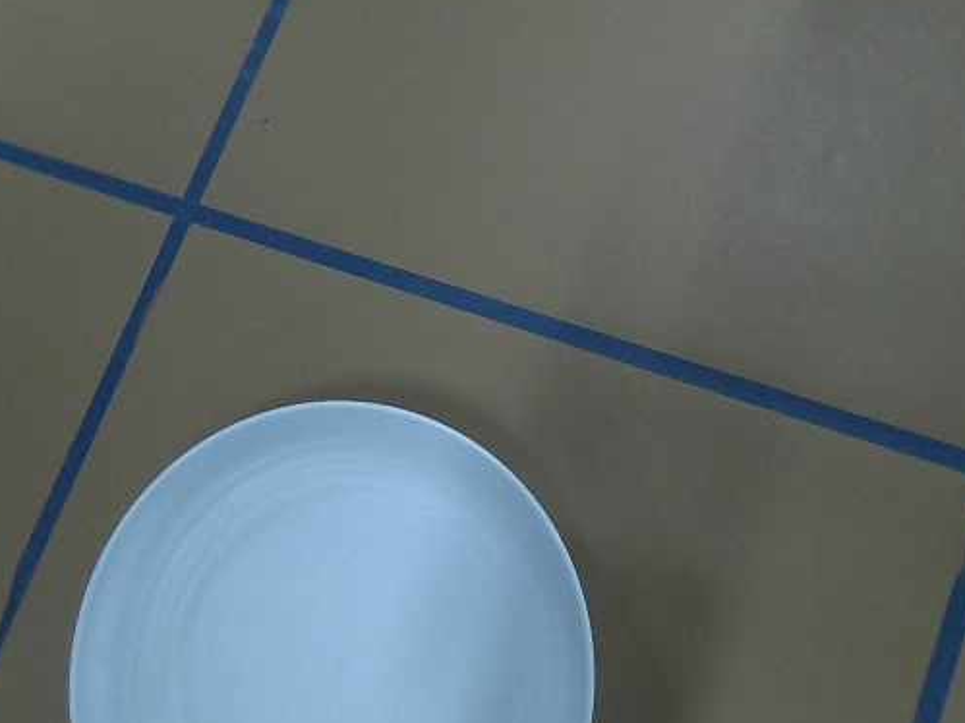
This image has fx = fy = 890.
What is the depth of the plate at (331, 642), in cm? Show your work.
Actual span ≈ 22.8 cm
Opposite edges: (74, 637), (590, 637)
Span in the image = 590 - 74 = 516 px
Distance from the camera = focal length · actual span / span in the image = 890 · 22.8 / 516 = 39.3 cm
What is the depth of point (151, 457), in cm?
43.4
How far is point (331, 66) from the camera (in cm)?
45.9
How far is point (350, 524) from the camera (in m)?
0.41
